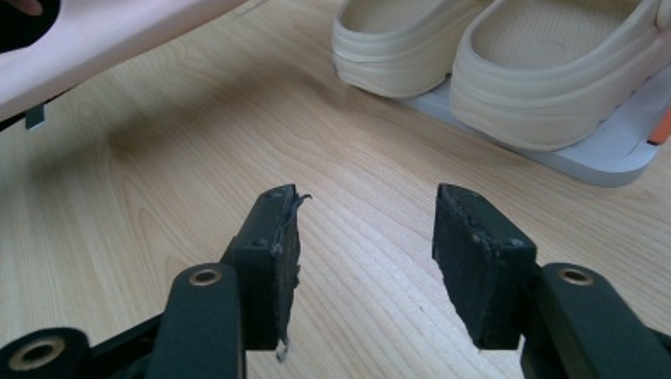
[INFO] the spot at column 268, row 272 distance to camera (centimeters): 7
[INFO] depth reading for the spot at column 383, row 204 (centimeters): 23
[INFO] deeper object, the spot at column 641, row 120 vs the spot at column 209, row 72: spot at column 209, row 72
[INFO] estimated 3D distance, the spot at column 268, row 272 to the spot at column 383, row 204 (centimeters): 17
[INFO] the spot at column 161, row 292 to the spot at column 565, row 190 dist (centimeters): 25
[INFO] more distant of the spot at column 299, row 210 / the spot at column 565, row 190: spot at column 299, row 210
